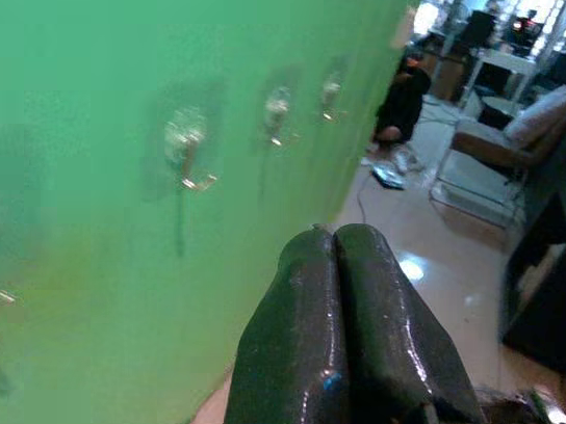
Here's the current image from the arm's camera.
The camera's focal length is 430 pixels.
<question>What's the camera's distance to the spot at [358, 409]?
A. 0.060m B. 0.029m</question>
<answer>A</answer>
<question>Camera-to-spot at [380, 350] range?
A. 0.031m B. 0.008m C. 0.016m D. 0.060m</question>
<answer>D</answer>
<question>how far is it the spot at [358, 409] to the spot at [310, 291]
A. 0.009m B. 0.019m C. 0.004m</question>
<answer>B</answer>
<question>Does the spot at [328, 323] fall at a range of less than 0.1m from the camera?
A. Yes B. No</question>
<answer>A</answer>
<question>How far is the spot at [328, 323] away from the spot at [367, 391]?</question>
<answer>0.011m</answer>
<question>Estimate the camera's range to the spot at [388, 303].
A. 0.008m B. 0.033m C. 0.016m D. 0.066m</question>
<answer>D</answer>
<question>what depth is the spot at [310, 291] at
A. 0.071m B. 0.100m</question>
<answer>A</answer>
